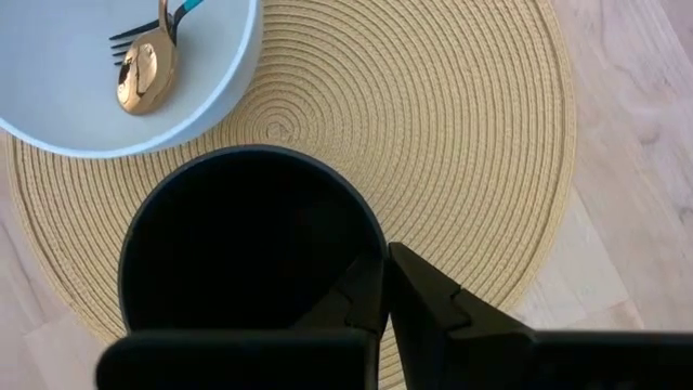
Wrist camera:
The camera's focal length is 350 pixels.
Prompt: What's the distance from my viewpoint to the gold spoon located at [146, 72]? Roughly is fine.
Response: 20 cm from the camera.

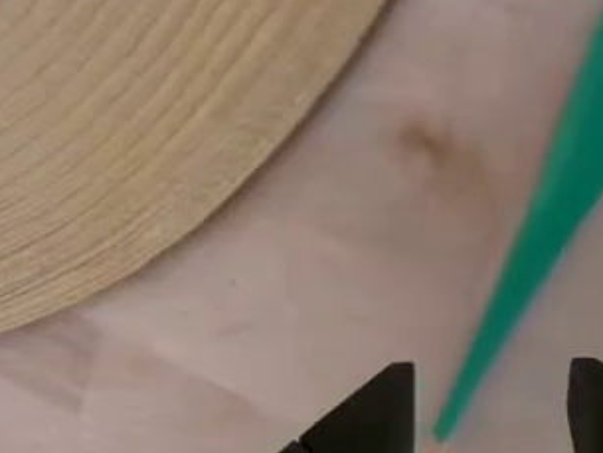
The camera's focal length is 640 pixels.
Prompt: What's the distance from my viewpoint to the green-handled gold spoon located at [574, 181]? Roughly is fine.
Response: 11 cm from the camera.

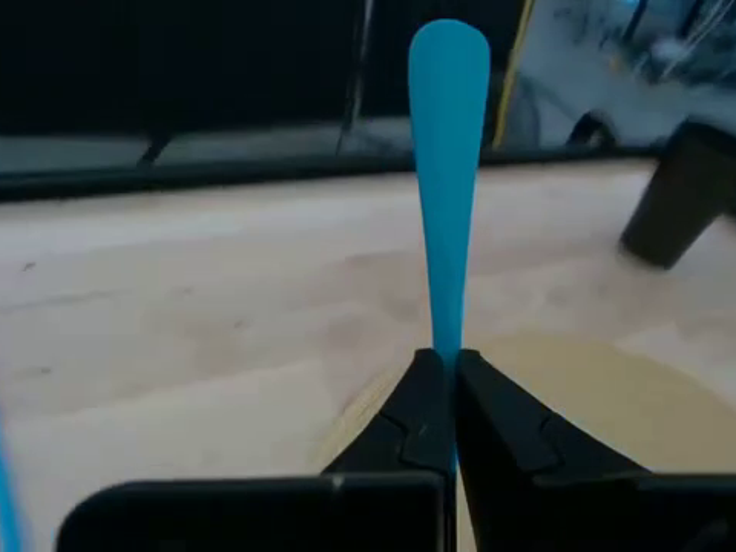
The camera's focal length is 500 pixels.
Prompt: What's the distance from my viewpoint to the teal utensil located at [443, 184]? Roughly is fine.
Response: 10 cm from the camera.

